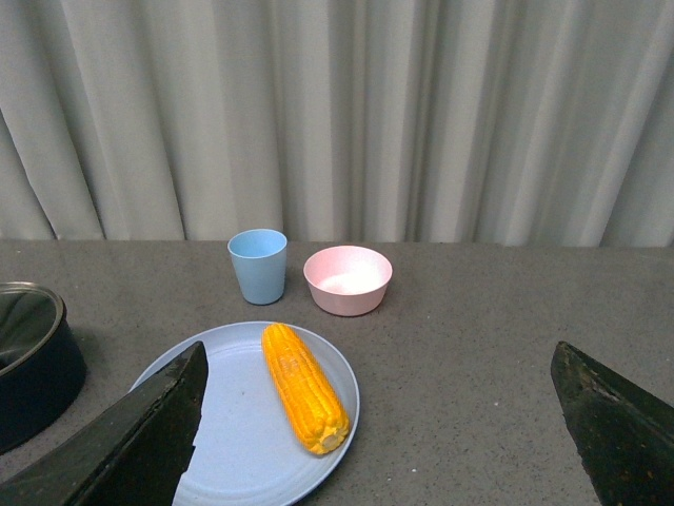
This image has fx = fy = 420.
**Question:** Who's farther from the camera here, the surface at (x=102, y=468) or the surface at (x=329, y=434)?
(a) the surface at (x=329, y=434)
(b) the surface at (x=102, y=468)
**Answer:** (a)

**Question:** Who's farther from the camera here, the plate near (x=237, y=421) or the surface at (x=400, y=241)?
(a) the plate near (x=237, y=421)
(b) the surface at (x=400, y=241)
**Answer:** (b)

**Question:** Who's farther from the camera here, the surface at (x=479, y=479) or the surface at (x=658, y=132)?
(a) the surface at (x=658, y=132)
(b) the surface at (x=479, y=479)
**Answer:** (a)

